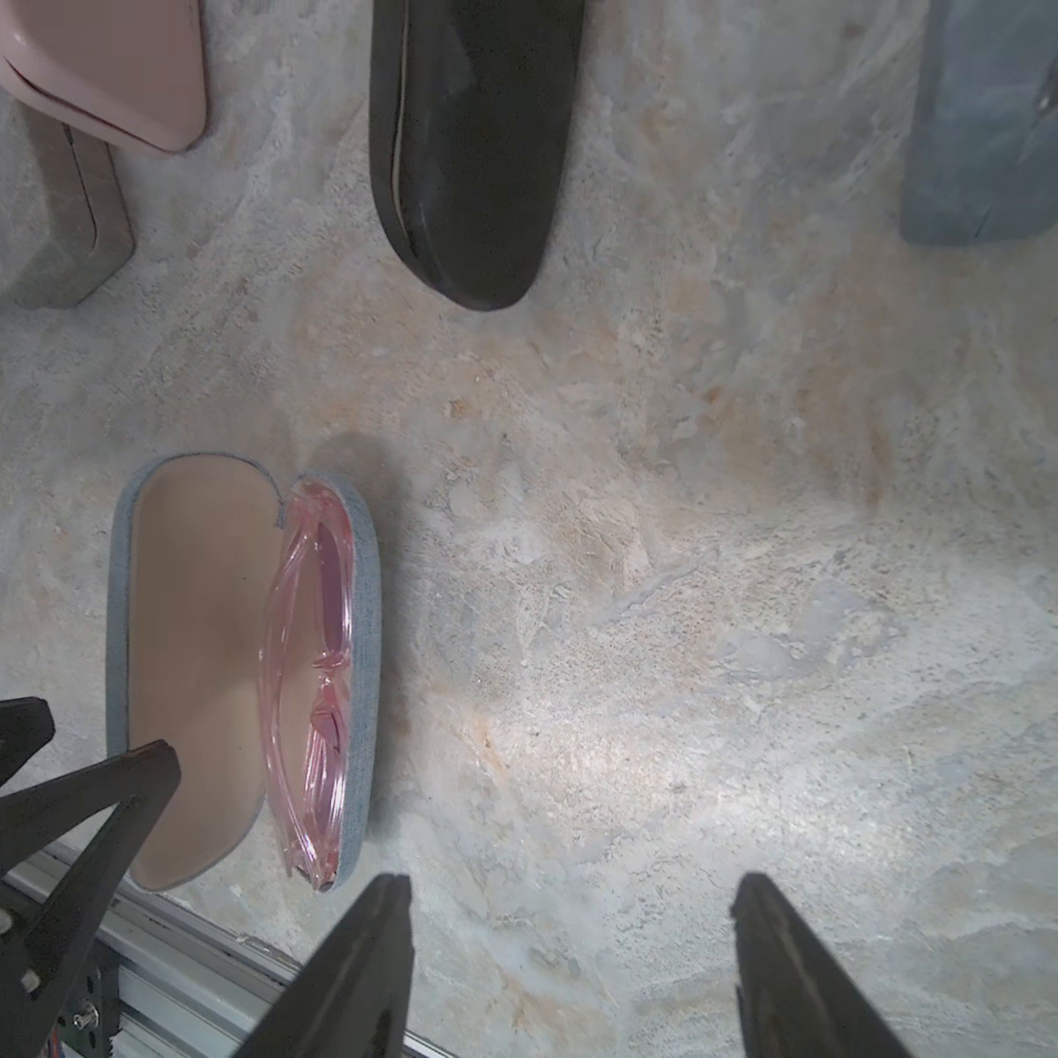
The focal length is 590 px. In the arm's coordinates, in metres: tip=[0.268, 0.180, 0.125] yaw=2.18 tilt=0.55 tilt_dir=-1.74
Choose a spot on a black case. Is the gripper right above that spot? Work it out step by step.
Black case: pixel (472, 63)
Spot straight below the gripper: (711, 684)
Error right in the picture ≈ -0.061 m
Error up in the picture ≈ 0.168 m
Picture right, in the arm's axes = (cos(yaw), sin(yaw)) = (cos(2.18), sin(2.18)) = (-0.572, 0.820)
Picture up, in the arm's axes = (-sin(yaw), cos(yaw)) = (-0.820, -0.572)
Move = error right × picture right + error up × picture up = -0.061 × (-0.572, 0.820) + 0.168 × (-0.820, -0.572) = (-0.103, -0.146) m
Target = tip + move = (0.268, 0.180) + (-0.103, -0.146) = (0.165, 0.034) m
Distance to move = √((-0.103)² + (-0.146)²) = 0.179 m
Lined up (within 0.02 m)? 0.179 ≥ 0.02, so no
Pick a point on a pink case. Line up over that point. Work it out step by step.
Pink case: pixel (101, 63)
Spot straight below the gripper: (711, 684)
Error right in the picture ≈ -0.231 m
Error up in the picture ≈ 0.212 m
Picture right, in the arm's axes = (cos(yaw), sin(yaw)) = (cos(2.18), sin(2.18)) = (-0.572, 0.820)
Picture up, in the arm's axes = (-sin(yaw), cos(yaw)) = (-0.820, -0.572)
Move = error right × picture right + error up × picture up = -0.231 × (-0.572, 0.820) + 0.212 × (-0.820, -0.572) = (-0.042, -0.311) m
Target = tip + move = (0.268, 0.180) + (-0.042, -0.311) = (0.226, -0.131) m
Distance to move = √((-0.042)² + (-0.311)²) = 0.314 m
Already lined up (within 0.02 m)? 0.314 ≥ 0.02, so no
